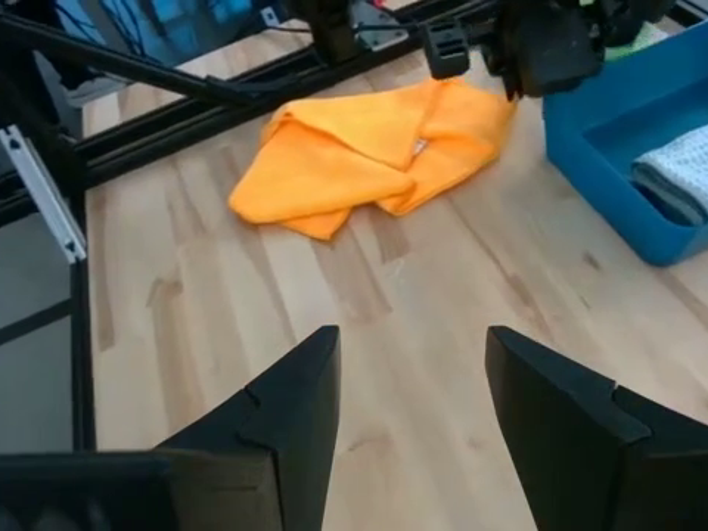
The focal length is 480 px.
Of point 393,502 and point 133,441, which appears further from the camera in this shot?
point 133,441

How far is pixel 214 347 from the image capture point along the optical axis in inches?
17.30

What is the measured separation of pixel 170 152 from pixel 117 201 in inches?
3.40

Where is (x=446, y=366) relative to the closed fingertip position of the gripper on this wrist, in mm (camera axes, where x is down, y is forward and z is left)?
(63, 273, -58)

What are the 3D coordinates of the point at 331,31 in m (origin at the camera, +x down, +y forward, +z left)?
(-0.276, 0.564, 0.026)

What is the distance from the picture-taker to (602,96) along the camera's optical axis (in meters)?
0.447

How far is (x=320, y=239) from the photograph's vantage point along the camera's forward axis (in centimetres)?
47.9

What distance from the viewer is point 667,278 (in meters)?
0.377

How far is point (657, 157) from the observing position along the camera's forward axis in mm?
394

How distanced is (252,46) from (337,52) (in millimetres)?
183

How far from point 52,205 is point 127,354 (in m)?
0.201

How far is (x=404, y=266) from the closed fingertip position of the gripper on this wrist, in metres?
0.335

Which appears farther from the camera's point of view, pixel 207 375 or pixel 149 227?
pixel 149 227

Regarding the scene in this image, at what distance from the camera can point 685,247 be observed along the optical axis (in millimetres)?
345

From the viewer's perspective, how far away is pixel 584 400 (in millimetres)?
70

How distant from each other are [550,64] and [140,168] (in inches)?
18.98

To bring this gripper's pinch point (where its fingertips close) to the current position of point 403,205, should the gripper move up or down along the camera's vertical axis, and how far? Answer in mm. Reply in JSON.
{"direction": "up", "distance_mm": 76}

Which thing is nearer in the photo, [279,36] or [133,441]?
[133,441]

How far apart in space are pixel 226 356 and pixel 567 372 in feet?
1.271

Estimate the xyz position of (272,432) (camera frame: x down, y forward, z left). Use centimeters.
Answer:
(2.1, 6.1, 1.0)

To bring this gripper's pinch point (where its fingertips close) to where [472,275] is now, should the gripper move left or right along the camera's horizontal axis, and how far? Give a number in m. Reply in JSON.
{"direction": "right", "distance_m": 0.089}

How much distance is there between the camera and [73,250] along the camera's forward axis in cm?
54.1

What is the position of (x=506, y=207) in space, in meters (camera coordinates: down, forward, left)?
(-0.056, 0.450, -0.146)

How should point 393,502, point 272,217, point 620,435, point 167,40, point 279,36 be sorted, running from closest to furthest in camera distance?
point 620,435
point 393,502
point 272,217
point 279,36
point 167,40

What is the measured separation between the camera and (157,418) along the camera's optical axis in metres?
0.414

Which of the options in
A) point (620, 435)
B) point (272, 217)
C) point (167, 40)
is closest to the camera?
point (620, 435)
